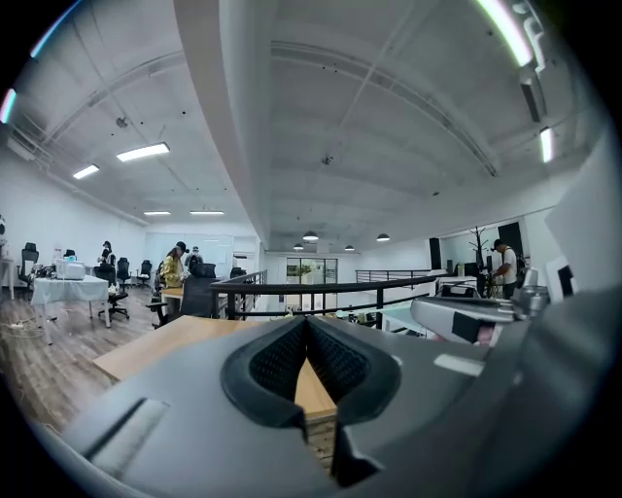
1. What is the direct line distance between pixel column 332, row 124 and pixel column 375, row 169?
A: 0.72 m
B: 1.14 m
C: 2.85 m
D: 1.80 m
D
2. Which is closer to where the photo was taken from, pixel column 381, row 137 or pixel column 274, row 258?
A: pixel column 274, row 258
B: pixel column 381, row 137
B
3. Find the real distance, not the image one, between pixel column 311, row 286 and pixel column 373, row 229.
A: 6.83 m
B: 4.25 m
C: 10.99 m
A
